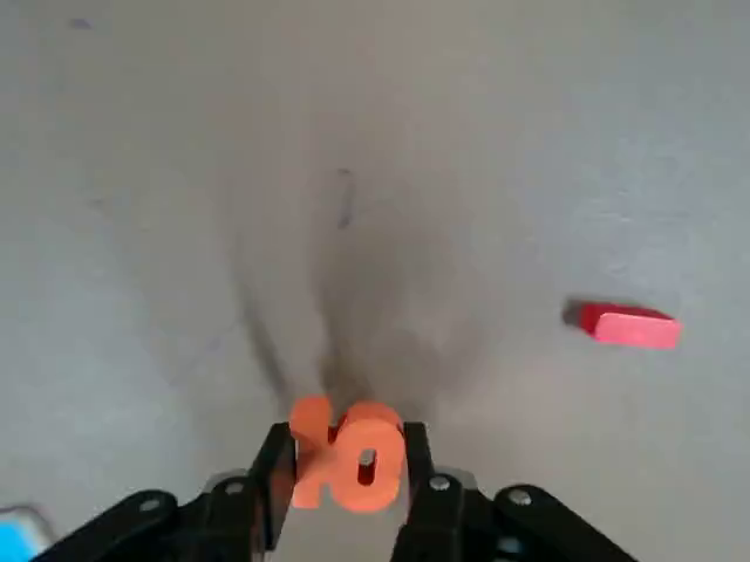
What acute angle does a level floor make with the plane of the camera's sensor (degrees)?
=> 16
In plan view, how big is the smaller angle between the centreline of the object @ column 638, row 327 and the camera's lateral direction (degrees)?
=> 9
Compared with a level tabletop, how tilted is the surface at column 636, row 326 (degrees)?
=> 3
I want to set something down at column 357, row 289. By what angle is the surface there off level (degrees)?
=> 0
